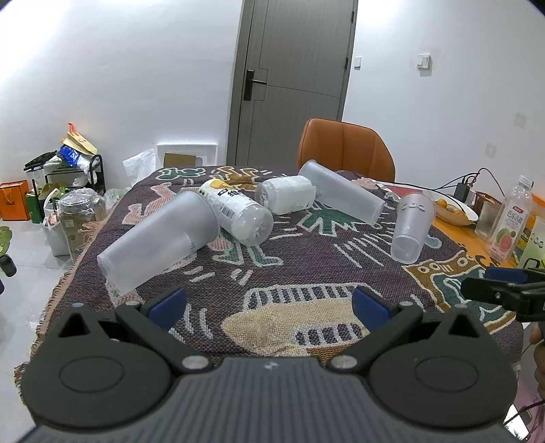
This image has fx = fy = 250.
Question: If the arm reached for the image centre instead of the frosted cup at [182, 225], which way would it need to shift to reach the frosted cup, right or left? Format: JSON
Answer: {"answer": "left"}

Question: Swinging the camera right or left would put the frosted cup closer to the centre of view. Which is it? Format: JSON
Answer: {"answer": "left"}

